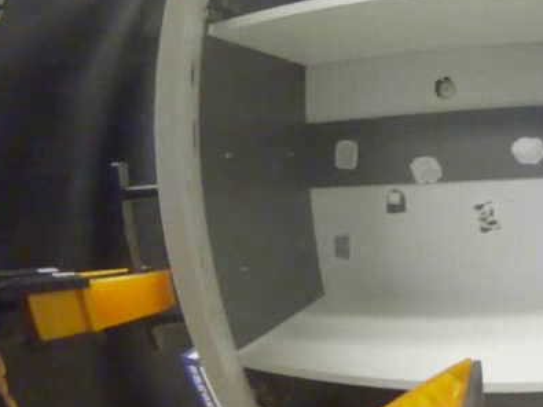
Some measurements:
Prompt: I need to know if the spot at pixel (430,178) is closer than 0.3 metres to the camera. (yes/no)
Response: No

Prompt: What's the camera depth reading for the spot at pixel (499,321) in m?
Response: 0.53 metres

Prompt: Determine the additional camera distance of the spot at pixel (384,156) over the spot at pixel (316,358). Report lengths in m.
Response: 0.16 metres

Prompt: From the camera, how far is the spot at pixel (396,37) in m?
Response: 0.55 metres

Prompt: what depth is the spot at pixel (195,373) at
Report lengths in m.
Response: 0.66 metres

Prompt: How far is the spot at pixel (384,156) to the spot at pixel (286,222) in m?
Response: 0.20 metres

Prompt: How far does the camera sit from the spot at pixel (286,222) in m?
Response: 0.71 metres

